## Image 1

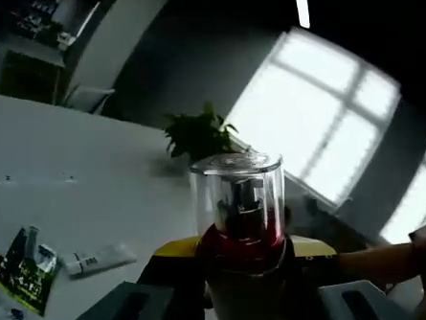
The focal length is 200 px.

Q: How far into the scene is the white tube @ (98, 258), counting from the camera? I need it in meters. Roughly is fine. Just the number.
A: 0.3
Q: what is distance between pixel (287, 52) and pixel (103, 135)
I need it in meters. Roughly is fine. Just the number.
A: 2.3
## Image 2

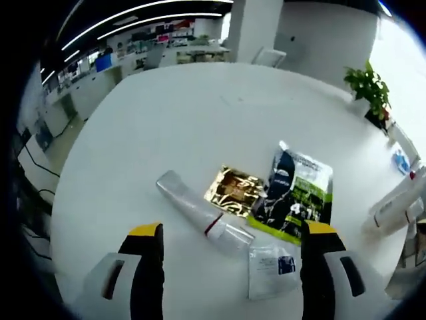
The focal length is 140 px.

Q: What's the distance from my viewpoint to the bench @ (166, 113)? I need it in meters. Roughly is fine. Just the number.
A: 0.3
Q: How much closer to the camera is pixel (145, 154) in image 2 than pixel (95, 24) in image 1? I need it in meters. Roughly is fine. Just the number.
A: 1.5
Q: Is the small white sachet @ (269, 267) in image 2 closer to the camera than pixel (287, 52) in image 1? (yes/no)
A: Yes.
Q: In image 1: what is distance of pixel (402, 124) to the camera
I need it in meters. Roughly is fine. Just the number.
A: 1.6
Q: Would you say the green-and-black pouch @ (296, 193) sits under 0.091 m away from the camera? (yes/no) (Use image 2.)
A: No.
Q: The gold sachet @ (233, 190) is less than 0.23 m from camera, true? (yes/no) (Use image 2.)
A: Yes.
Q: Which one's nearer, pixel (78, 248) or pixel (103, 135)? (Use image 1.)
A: pixel (78, 248)
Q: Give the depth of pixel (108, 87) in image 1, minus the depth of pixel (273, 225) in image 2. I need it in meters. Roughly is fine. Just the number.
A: 2.3
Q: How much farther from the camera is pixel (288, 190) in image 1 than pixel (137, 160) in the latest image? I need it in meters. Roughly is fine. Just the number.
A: 2.0
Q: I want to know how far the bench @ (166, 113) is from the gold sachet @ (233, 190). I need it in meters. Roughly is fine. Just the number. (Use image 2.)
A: 0.2
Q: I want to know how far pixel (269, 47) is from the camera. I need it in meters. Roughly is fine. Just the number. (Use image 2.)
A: 1.8
